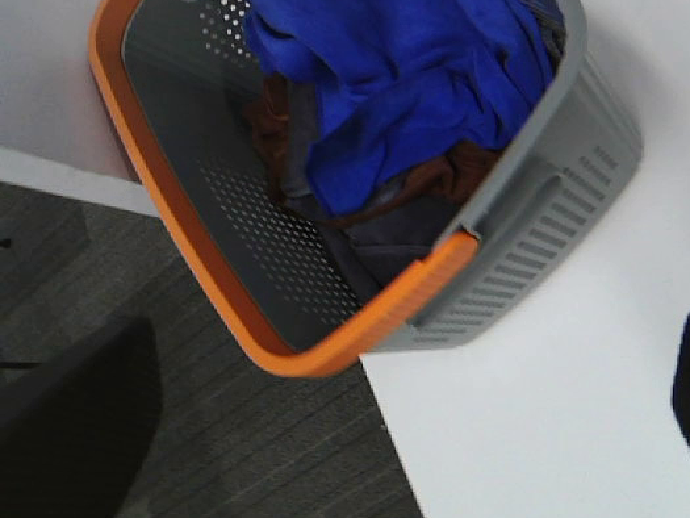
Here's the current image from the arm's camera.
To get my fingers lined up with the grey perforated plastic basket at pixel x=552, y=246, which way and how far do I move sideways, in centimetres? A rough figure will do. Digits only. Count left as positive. -9
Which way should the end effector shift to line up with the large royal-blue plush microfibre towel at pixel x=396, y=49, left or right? left
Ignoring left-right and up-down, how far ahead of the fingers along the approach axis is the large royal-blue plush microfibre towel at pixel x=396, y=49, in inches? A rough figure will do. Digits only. 17
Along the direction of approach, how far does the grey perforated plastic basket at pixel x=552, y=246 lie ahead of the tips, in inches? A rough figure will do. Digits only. 11
